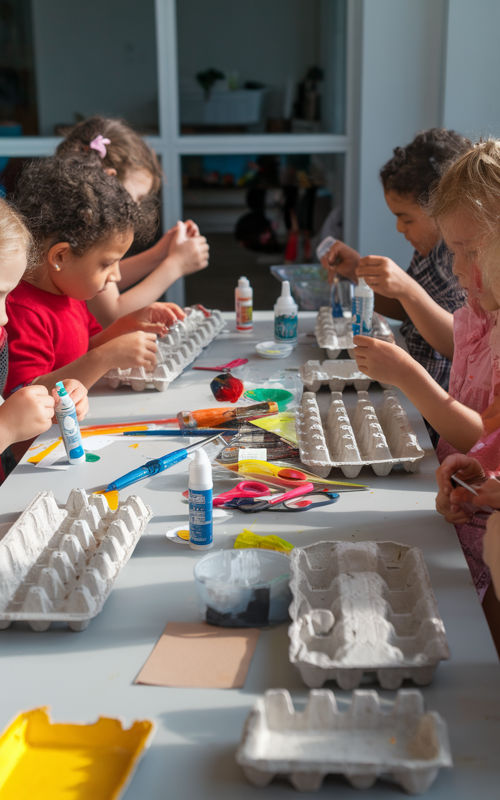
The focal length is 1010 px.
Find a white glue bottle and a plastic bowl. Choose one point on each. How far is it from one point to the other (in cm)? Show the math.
White glue bottle: pixel (200, 502), depth ≈ 119.8 cm
Plastic bowl: pixel (243, 588), depth ≈ 107.5 cm
Difference in the image plane ≈ 9.5 cm
Depth difference = 119.8 - 107.5 = 12.3 cm
Total distance = √(difference in the image plane² + depth difference²) = √(9.5² + 12.3²) = 15.5 cm
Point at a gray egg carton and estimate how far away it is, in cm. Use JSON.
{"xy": [345, 742], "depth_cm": 90.8}
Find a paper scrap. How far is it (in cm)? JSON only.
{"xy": [200, 656], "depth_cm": 103.9}
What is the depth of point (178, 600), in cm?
112.6
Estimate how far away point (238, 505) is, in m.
1.314
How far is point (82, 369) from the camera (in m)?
1.778
